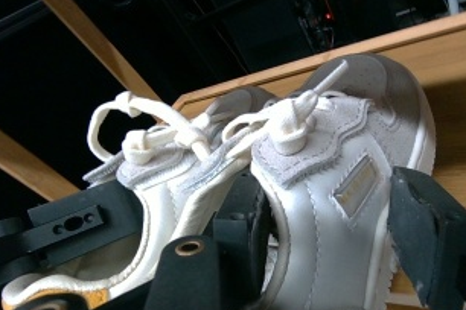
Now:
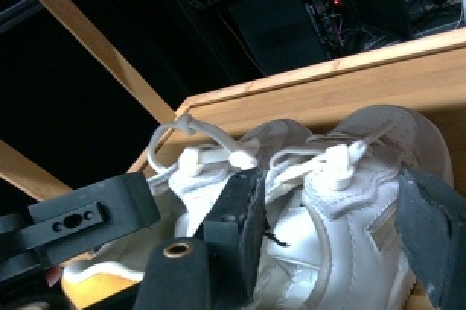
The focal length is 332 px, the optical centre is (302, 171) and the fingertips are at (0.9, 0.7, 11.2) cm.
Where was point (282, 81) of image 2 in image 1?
[275, 74]
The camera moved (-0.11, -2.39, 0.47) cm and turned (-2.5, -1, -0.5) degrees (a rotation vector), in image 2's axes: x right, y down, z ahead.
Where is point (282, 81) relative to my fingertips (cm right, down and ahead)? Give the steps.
Match in image 1: (275, 74)
Lens distortion: small
Without the rotation = (275, 74) rotated by (2.5, 1, 0.5) degrees = (281, 58)
Parallax in y = 58 - 81 = -23 px
Pixels from centre = 58 - 171 = -113 px
Depth = (focal length · move down - pixels from centre · move ahead) / parallax = (332 · (-2.39) - (-113) · 0.47) / (-23) = (-793.48 - (-53.11)) / (-23) = -740.37 / (-23) = 32.2 cm
Right of the camera = (x - centre x) · depth / focal length = (282 - 302) · 32.2 / 332 = -1.9 cm
Down from the camera = (y - centre y) · depth / focal length = (81 - 171) · 32.2 / 332 = -8.7 cm
Offset = (right, down, depth) - fingertips = (-1.9, -8.7, 32.2) - (0.9, 0.7, 11.2) = (-2.8, -9.4, 21.0) cm
If I closed now, would that point be between the fingertips? no
